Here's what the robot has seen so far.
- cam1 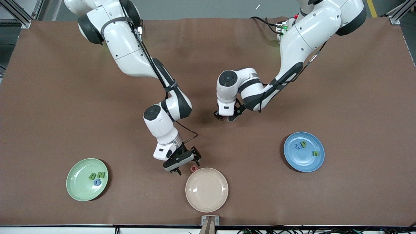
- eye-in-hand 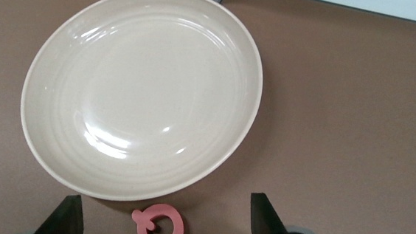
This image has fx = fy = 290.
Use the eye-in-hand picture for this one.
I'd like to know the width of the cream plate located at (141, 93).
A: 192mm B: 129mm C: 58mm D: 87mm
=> A
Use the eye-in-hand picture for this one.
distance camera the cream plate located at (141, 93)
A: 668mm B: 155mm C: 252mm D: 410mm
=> C
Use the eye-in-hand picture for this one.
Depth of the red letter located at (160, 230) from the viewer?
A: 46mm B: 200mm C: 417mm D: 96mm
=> B
